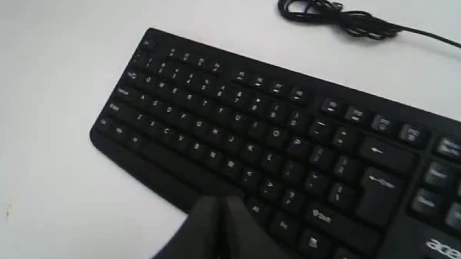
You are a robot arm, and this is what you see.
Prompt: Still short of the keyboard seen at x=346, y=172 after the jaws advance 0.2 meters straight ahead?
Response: No

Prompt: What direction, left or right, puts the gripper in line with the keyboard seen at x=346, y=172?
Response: right

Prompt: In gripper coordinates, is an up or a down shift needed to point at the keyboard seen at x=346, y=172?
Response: Down

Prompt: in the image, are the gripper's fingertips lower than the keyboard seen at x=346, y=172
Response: Yes

